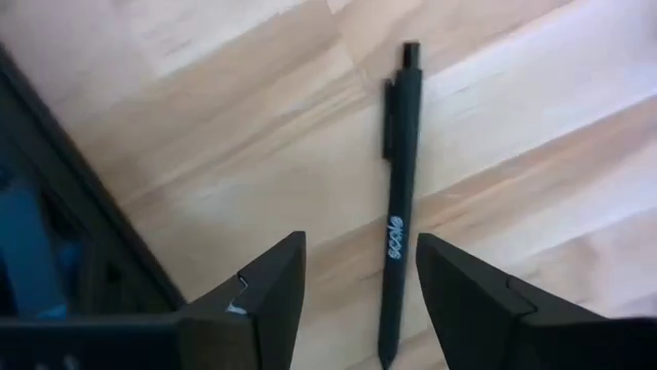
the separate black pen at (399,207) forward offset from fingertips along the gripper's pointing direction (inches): 1.1
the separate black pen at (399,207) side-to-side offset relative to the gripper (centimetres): 1.8 to the right
